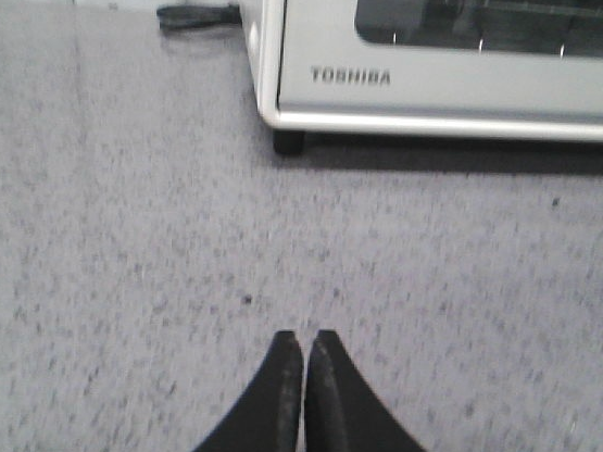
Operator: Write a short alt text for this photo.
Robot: Dark gripper tips over a speckled countertop with a silver appliance standing at the back.
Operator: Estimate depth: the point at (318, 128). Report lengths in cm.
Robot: About 25.6 centimeters
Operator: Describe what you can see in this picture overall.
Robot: A speckled grey surface fills most of the view, with the lower part of a silver-coloured appliance standing at the top right. A dark object lies near the top left. The dark tips of what look like the gripper's fingers show at the bottom edge.
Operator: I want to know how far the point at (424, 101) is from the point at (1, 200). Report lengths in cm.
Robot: About 20.7 centimeters
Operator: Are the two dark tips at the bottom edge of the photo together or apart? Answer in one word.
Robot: Together
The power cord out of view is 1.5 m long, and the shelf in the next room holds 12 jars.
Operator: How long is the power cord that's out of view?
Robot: The power cord is 1.5 m long.
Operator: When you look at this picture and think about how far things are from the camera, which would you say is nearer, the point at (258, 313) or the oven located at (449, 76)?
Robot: The point at (258, 313)
